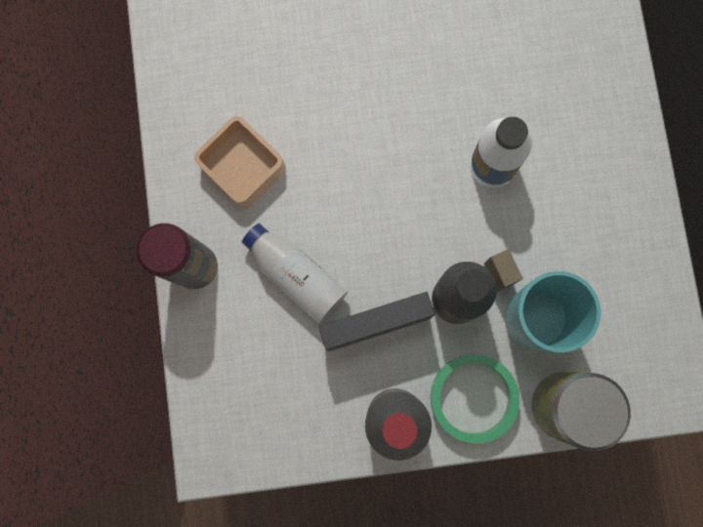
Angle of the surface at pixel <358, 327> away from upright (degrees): 90 deg
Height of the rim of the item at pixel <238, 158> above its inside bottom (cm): 2.9 cm
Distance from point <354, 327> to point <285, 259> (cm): 11.0 cm
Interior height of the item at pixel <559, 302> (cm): 10.7 cm
